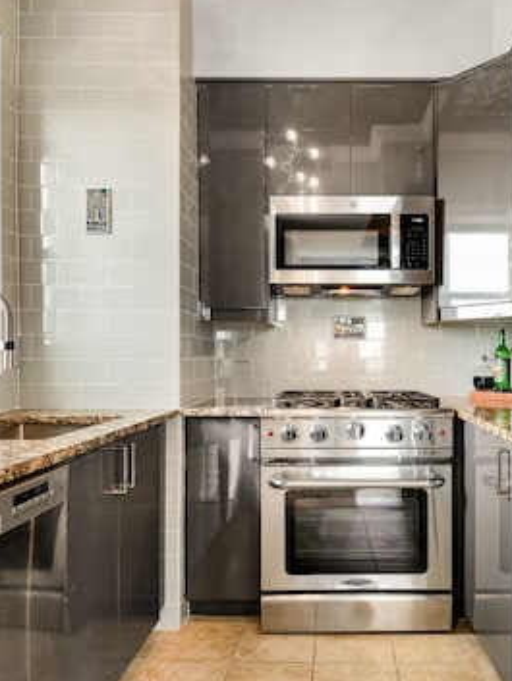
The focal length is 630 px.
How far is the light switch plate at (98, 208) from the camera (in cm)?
271.9
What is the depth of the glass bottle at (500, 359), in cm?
302.6
